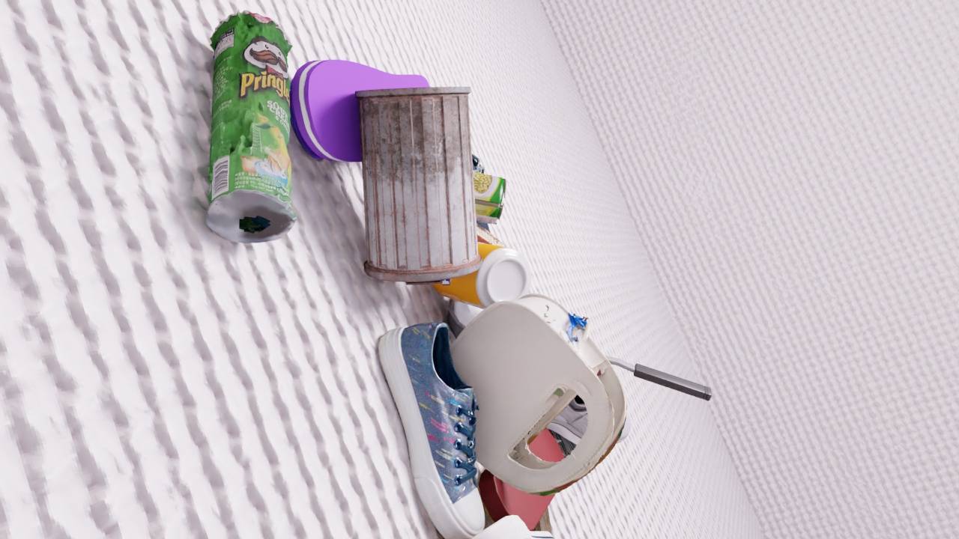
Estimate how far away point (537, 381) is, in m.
0.716
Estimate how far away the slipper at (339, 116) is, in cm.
80.0
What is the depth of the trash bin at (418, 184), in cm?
74.7
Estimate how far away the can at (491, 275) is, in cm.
85.8
